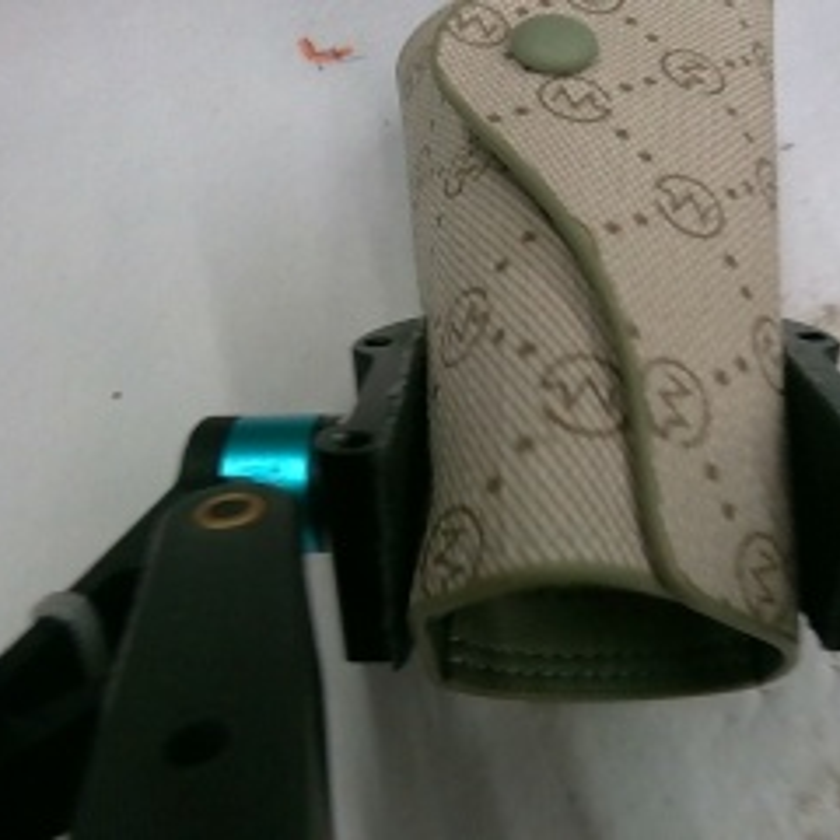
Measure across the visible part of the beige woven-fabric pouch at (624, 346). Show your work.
Actual span ≈ 4.4 cm
Opposite edges: (432, 352), (778, 343)
Apparent span = √((778 - 432)² + (352 - 343)²) = 346 px
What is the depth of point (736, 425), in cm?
9.0
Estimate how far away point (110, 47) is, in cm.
18.6
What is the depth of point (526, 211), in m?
0.093
